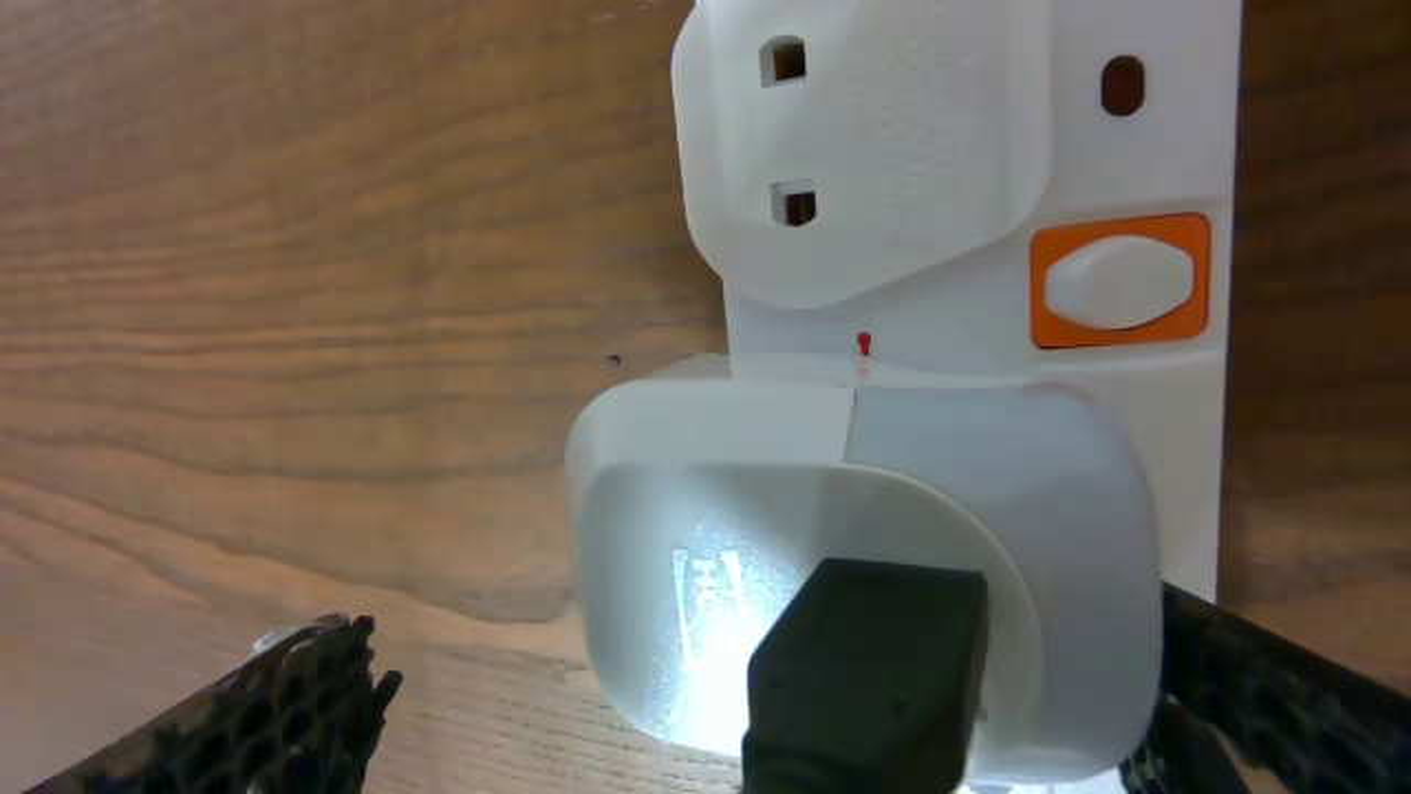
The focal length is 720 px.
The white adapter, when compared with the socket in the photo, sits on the left.
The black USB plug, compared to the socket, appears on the left side in the image.
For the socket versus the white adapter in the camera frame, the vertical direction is up.
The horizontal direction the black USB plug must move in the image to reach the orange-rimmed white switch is right.
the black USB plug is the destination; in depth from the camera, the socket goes closer
